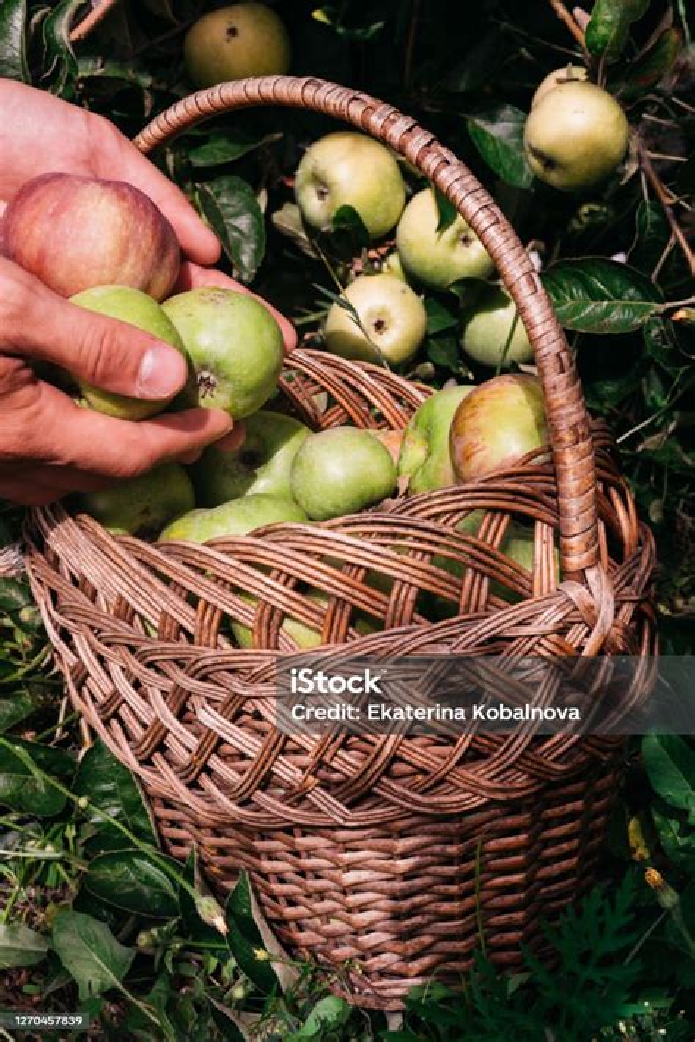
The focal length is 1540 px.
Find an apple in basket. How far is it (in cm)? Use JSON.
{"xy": [251, 461], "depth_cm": 77.2}
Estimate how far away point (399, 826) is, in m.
0.624
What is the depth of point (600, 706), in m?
0.625
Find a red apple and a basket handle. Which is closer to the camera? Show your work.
Red apple: pixel (497, 426), depth ≈ 69.4 cm
Basket handle: pixel (483, 226), depth ≈ 62.7 cm
Comparison: 62.7 < 69.4
Closer to the camera: basket handle
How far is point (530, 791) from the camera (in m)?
0.625
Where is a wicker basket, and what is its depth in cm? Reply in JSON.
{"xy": [365, 803], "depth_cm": 62.2}
